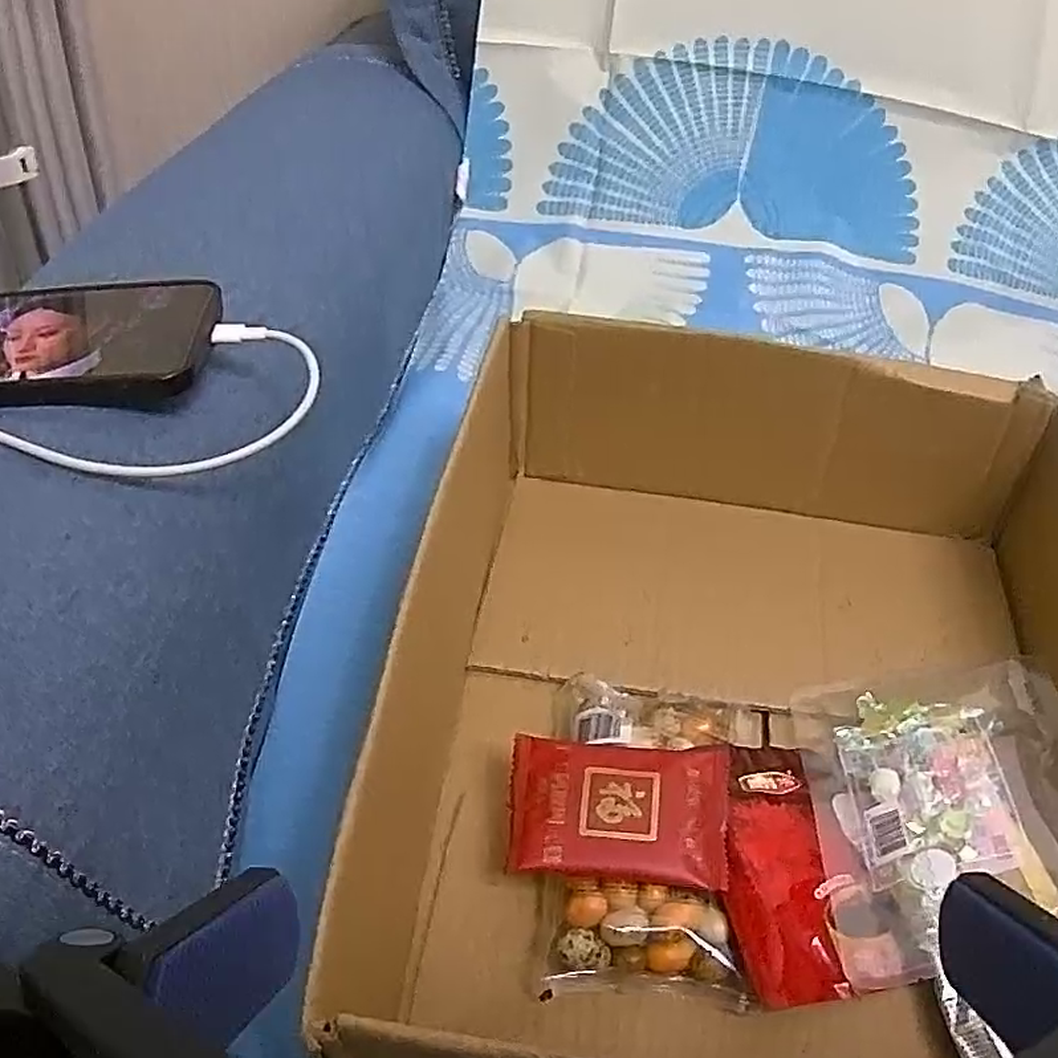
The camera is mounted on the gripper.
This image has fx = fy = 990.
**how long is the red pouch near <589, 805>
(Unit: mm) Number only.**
79

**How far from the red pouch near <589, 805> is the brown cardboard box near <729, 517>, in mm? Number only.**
211

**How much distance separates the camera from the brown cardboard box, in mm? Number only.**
512

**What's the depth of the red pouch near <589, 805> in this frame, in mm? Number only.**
355

